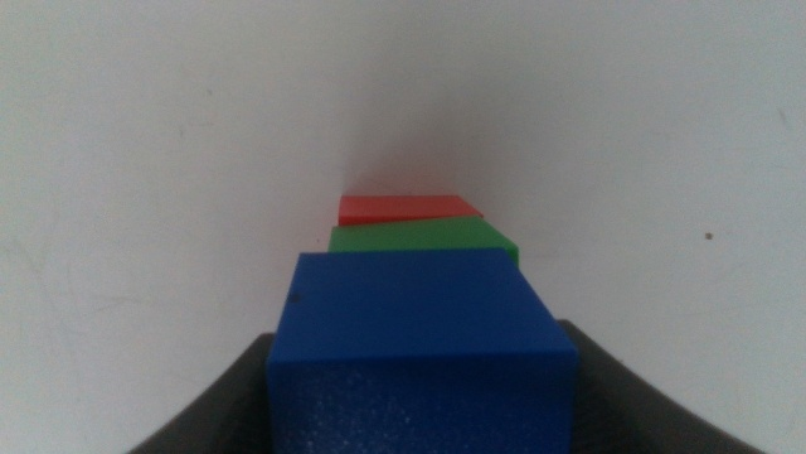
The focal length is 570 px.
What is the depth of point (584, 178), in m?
0.241
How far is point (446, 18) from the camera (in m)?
0.226
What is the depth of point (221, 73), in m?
0.223
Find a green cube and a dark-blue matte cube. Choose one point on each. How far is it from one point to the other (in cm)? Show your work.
Green cube: at (466, 232), depth ≈ 21.2 cm
Dark-blue matte cube: at (421, 365), depth ≈ 10.5 cm
Offset in the image plane ≈ 3.1 cm
Depth offset = 21.2 - 10.5 = 10.7 cm
Straight-line distance = sqrt(offset in the image plane^2 + depth offset^2) = sqrt(3.1^2 + 10.7^2) = 11.1 cm
